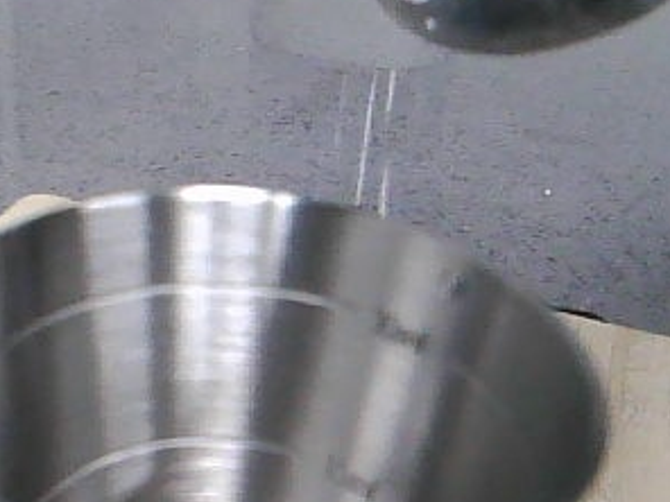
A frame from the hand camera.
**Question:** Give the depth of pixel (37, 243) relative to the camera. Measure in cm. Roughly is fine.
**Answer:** 9 centimeters.

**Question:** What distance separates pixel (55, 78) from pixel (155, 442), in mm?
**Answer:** 437 millimeters.

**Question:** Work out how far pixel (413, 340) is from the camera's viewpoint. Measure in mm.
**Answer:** 95 millimeters.

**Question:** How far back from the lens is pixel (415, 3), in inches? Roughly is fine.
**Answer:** 6 inches.

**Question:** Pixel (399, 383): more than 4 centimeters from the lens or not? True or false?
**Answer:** True.

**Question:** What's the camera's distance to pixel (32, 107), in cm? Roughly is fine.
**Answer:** 48 centimeters.

